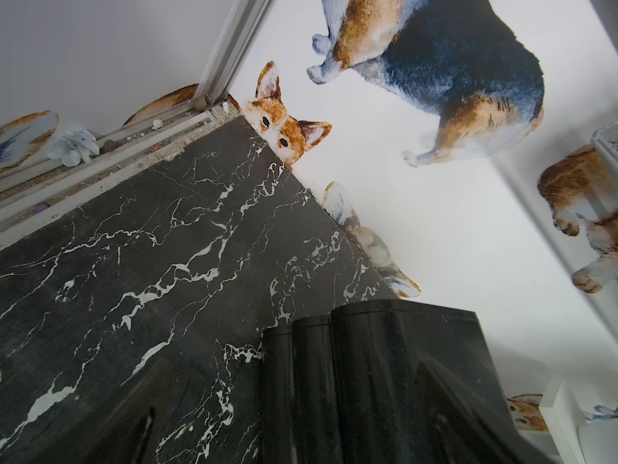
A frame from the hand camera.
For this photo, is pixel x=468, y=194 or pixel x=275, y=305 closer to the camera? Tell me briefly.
pixel x=275, y=305
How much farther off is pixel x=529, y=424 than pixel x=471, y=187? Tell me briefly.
Around 9.0 inches deeper.
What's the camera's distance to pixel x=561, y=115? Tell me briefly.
12.5 inches.
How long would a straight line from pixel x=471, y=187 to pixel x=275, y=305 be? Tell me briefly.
I get 13.0 inches.
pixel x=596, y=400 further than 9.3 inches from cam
yes
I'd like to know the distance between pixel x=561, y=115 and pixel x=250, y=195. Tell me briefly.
Roughly 15.7 inches in a straight line.
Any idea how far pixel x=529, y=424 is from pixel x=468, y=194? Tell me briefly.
I get 22.7 inches.
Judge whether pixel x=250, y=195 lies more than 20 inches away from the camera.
no
